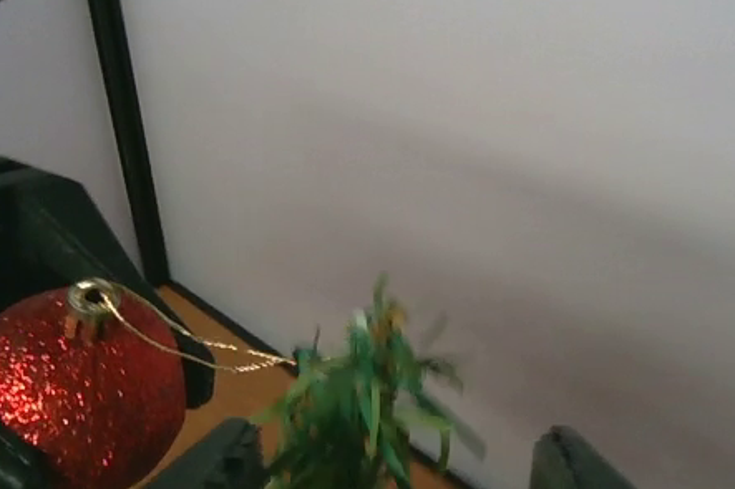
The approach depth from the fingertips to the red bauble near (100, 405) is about 3 cm.
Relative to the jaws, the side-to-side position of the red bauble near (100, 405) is 6 cm left.
